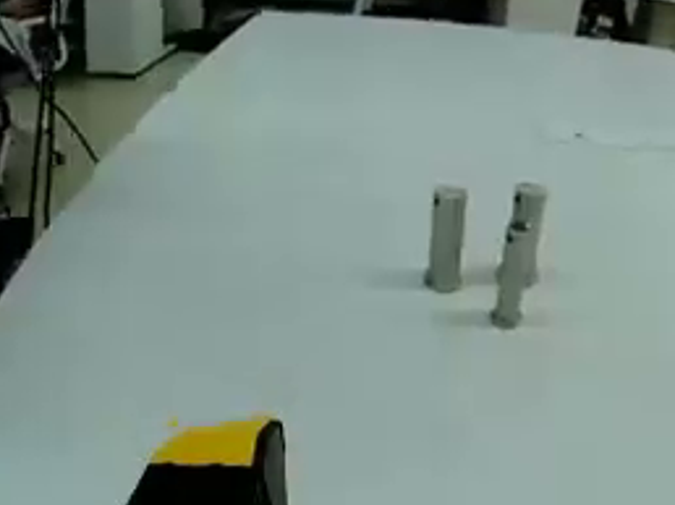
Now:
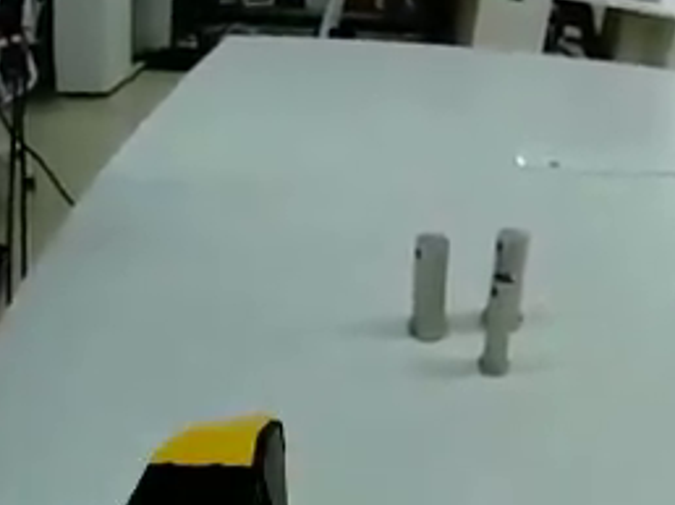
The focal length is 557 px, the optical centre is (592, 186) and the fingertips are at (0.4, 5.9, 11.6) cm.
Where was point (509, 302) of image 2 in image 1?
[523, 254]
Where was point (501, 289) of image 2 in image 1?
[515, 236]
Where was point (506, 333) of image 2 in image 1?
[519, 288]
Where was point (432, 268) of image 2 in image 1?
[450, 221]
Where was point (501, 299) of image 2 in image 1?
[514, 248]
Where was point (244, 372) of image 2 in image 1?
[255, 333]
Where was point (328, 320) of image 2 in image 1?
[342, 273]
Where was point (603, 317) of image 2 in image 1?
[619, 279]
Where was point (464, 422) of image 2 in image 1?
[475, 374]
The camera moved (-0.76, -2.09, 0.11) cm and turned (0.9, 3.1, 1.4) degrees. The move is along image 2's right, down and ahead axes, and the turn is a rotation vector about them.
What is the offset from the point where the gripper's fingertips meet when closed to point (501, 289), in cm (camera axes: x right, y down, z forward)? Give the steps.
Same point in image 1: (515, 236)
Lens distortion: small
With the camera's turn undone = (515, 236) rotated by (-0.9, -3.1, -1.4) degrees = (485, 248)
Disparity in y = 248 - 289 = -41 px
Pixels from centre = 248 - 186 = 62 px
Depth = (focal length · move down - pixels from centre · move ahead) / disparity = (557 · (-2.09) - 62 · 0.11) / (-41) = (-1164.13 - 6.82) / (-41) = -1170.95 / (-41) = 28.6 cm
Right of the camera ≈ -4.8 cm
Down from the camera ≈ 5.4 cm
From the fingertips = (right, down, depth) - fingertips = (-4.8, 5.4, 28.6) - (0.4, 5.9, 11.6) = (-5.2, -0.5, 17.0) cm
Between the fingers? no
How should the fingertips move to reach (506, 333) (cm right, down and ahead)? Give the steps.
Same point in image 1: (519, 288)
Lens distortion: too large to triangulate
Estimated depth ≈ 29.9 cm
Right of the camera ≈ -4.8 cm
Down from the camera ≈ 8.2 cm
From the fingertips = (right, down, depth) - fingertips = (-4.8, 8.2, 29.9) - (0.4, 5.9, 11.6) = (-5.2, 2.3, 18.3) cm
Between the fingers? no
